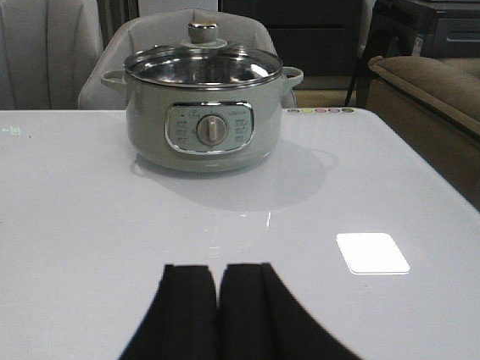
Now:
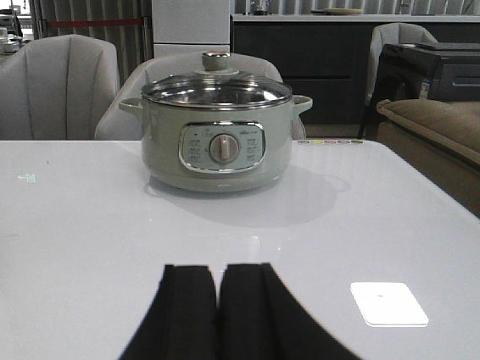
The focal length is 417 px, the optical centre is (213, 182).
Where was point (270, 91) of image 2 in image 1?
[259, 65]
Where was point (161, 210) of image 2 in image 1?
[149, 192]
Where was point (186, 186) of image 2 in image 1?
[173, 167]
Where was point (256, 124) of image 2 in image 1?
[245, 104]
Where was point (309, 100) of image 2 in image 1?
[300, 73]
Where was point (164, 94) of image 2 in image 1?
[148, 65]
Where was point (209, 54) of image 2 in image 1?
[196, 25]
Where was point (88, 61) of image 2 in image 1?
[68, 16]
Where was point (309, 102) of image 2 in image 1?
[300, 76]
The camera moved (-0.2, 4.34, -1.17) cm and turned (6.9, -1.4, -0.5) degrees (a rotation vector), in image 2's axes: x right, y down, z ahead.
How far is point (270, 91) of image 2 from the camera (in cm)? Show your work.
Match in image 1: (259, 65)
Lens distortion: small
Corrected for the turn = (259, 65) rotated by (-6.9, 1.4, 0.5) degrees = (269, 118)
Parallax in y = 118 - 91 = 27 px
Pixels from centre = 118 - 182 = -64 px
Depth = (focal length * move down - pixels from centre * move ahead) / parallax = (417 * 4.34 - (-64) * (-1.17)) / 27 = (1809.78 - 74.88) / 27 = 1734.9 / 27 = 64.3 cm
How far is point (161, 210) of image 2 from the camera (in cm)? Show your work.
Match in image 1: (149, 192)
Lens distortion: small
Corrected for the turn = (149, 192) rotated by (-6.9, 1.4, 0.5) degrees = (159, 242)
Parallax in y = 242 - 210 = 32 px
Pixels from centre = 242 - 182 = 60 px
Depth = (focal length * move down - pixels from centre * move ahead) / parallax = (417 * 4.34 - 60 * (-1.17)) / 32 = (1809.78 - (-70.2)) / 32 = 1879.98 / 32 = 58.7 cm
